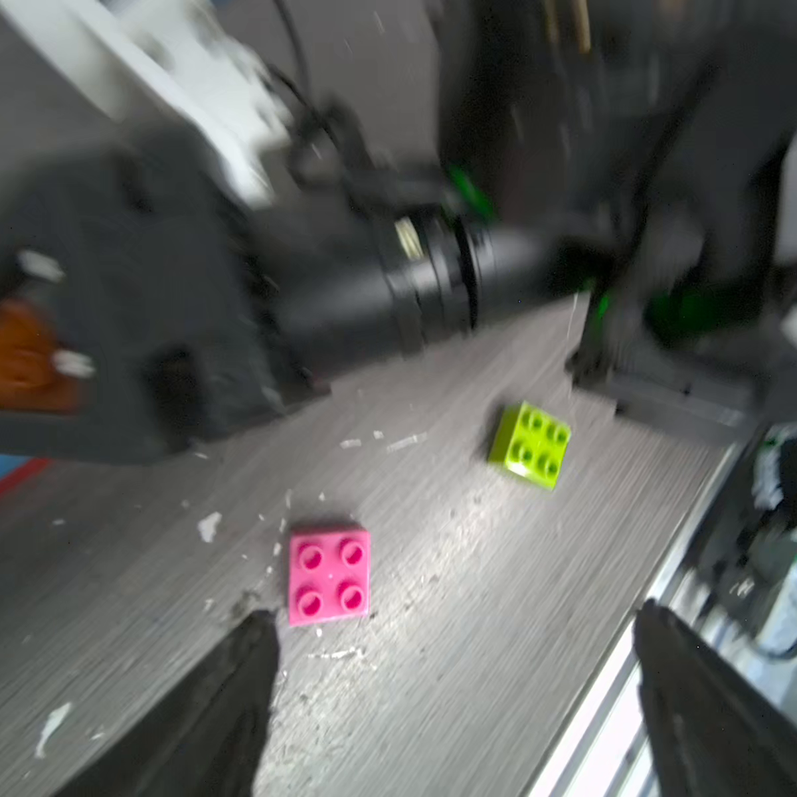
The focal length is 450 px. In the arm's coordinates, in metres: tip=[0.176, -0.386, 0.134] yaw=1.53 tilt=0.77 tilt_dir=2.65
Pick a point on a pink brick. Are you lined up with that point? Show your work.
Pink brick: pixel (328, 576)
Spot straight below the gripper: (358, 563)
Gap right in the image ≈ -0.012 m
Gap up in the image ≈ -0.005 m
Image right, in the arm's axes = (cos(yaw), sin(yaw)) = (cos(1.53), sin(1.53)) = (0.041, 0.999)
Image up, in the arm's axes = (-sin(yaw), cos(yaw)) = (-0.999, 0.041)
Move = gap right * image right + gap up * image up = -0.012 * (0.041, 0.999) + (-0.005) * (-0.999, 0.041) = (0.005, -0.012) m
Goal = tip + move = (0.176, -0.386) + (0.005, -0.012) = (0.181, -0.398) m
Distance to move = sqrt(0.005^2 + (-0.012)^2) = 0.013 m
Lined up (within 0.02 m)? 0.013 < 0.02, so yes
